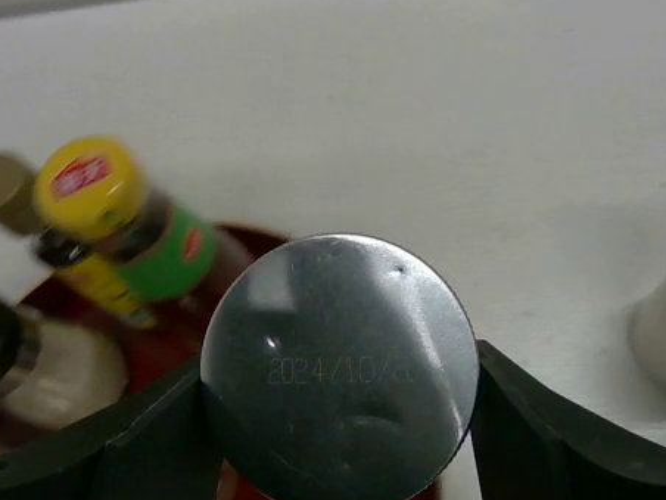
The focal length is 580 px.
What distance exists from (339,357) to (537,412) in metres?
0.04

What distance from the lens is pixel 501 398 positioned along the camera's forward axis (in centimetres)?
10.4

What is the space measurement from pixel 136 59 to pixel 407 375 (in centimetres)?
44.3

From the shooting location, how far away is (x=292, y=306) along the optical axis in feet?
0.38

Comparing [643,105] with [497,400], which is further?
[643,105]

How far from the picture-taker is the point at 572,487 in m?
0.07

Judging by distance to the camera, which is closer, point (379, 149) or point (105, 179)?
point (105, 179)

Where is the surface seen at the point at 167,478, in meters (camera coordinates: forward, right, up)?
(0.099, -0.028, -0.039)

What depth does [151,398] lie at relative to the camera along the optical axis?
0.10 m

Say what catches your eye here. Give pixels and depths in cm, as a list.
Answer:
- round silver-lidded jar (339, 372): 11.2 cm

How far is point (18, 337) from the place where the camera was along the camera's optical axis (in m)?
0.28

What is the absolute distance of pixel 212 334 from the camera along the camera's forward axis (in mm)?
118

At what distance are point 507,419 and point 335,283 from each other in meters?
0.04

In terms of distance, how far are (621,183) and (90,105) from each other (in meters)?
0.39

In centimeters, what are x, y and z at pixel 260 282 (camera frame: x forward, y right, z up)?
(11.9, -1.5, -0.7)

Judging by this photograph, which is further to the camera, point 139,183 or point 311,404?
point 139,183

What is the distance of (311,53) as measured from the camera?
0.45 meters

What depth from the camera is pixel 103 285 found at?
304 mm
